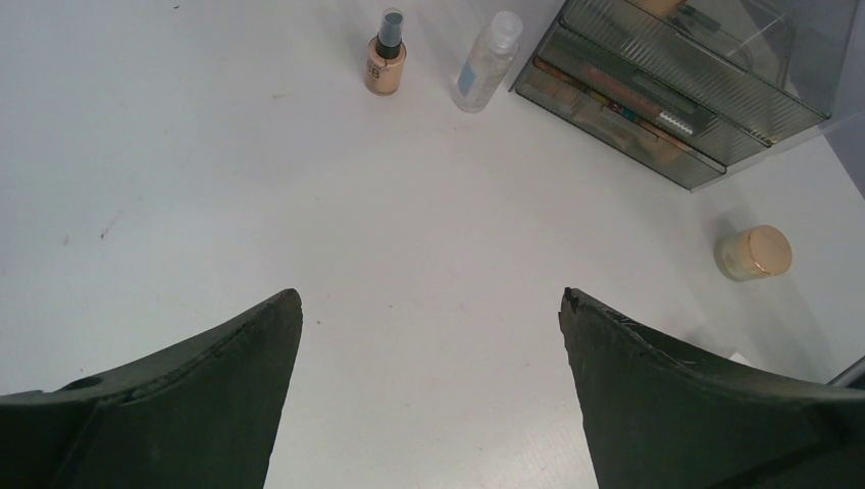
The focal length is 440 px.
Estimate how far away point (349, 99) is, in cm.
45.1
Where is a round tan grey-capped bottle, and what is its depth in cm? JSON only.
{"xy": [755, 252], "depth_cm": 46.3}
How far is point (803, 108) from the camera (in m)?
0.369
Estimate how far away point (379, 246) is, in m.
0.421
